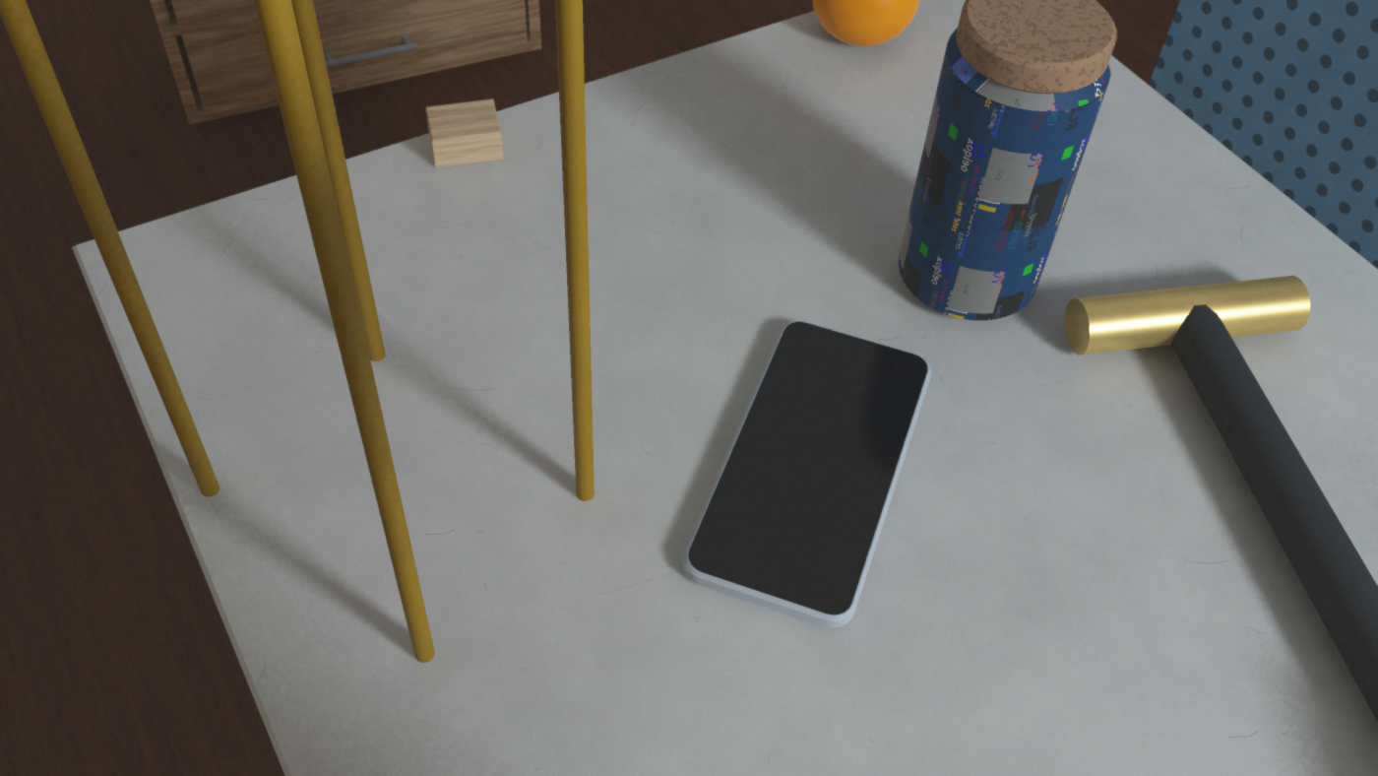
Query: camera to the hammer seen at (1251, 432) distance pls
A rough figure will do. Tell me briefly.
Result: Looks like 57 centimeters.
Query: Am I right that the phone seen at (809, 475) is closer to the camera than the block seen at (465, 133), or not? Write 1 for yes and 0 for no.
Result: 1
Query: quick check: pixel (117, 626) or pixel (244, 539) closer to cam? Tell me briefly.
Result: Pixel (244, 539) sits closer.
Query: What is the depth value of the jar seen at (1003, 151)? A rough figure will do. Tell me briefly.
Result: It's roughly 55 centimeters from the lens.
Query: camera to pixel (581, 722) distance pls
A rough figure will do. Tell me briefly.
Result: I'd say 49 centimeters.
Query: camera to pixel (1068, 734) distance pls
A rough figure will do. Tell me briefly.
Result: Somewhere near 50 centimeters.
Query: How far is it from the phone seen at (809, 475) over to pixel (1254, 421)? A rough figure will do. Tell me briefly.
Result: Best guess: 19 centimeters.
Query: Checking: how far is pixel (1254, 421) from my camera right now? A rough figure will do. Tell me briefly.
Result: 57 centimeters or so.
